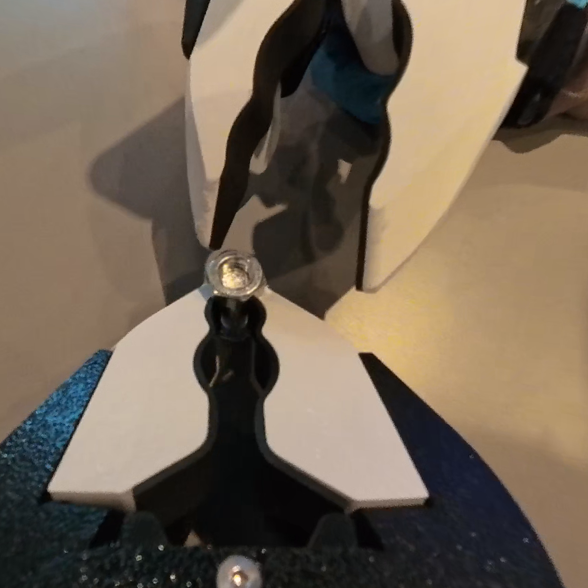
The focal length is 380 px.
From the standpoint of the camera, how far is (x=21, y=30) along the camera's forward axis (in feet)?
0.64

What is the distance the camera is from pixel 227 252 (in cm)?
11.5

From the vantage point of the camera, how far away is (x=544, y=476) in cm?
14.6

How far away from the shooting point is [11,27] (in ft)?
0.64

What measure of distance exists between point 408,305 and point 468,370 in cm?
3.3

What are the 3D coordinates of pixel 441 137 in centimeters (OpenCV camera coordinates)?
(3.1, -3.4, 9.3)

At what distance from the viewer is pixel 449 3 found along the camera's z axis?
0.315ft

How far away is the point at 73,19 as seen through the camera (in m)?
0.20

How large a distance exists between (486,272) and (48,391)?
18.4cm

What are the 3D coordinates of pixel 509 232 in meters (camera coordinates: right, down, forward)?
(0.090, -0.025, 0.187)

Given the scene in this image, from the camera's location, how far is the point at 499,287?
17.5 cm

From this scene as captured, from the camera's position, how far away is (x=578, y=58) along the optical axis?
19.1 centimetres

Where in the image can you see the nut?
(234, 274)
